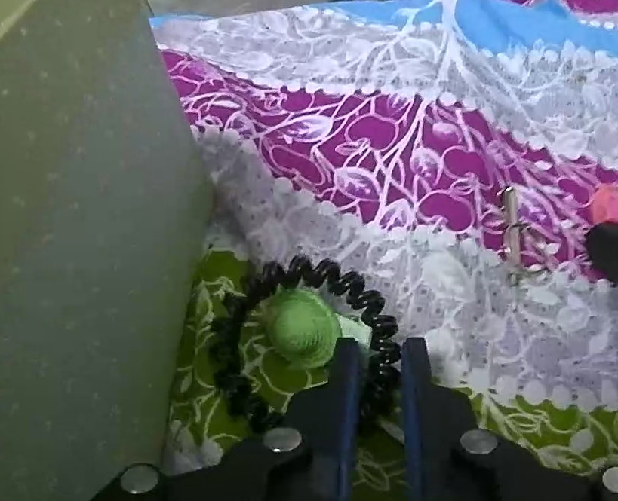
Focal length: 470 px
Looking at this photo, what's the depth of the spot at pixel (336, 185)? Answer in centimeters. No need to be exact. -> 17 centimeters
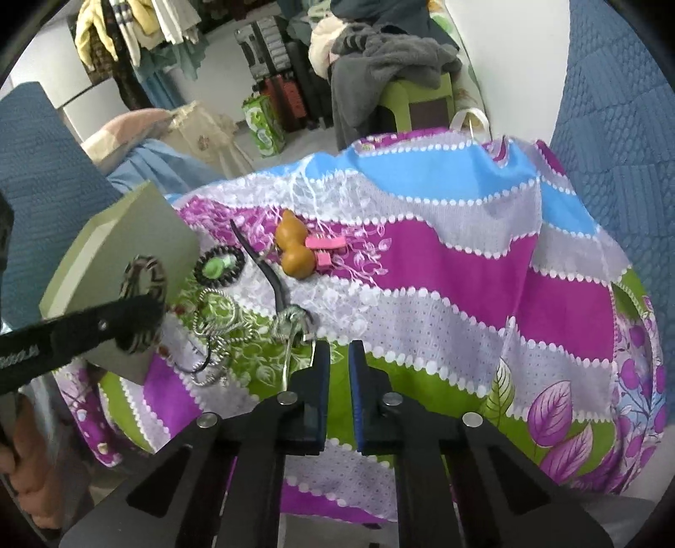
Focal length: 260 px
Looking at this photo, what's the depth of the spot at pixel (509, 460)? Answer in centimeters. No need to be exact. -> 4 centimeters
